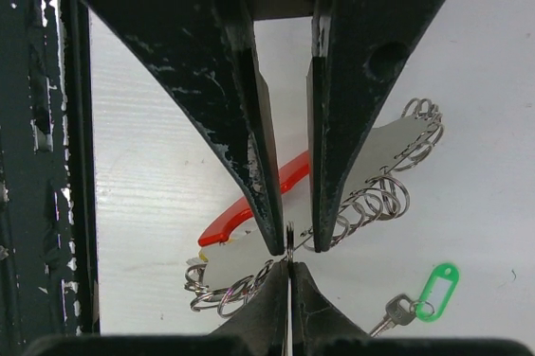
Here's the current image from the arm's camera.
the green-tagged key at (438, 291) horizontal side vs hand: Right.
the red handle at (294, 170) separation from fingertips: 10 cm.
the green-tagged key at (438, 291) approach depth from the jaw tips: 6 cm.
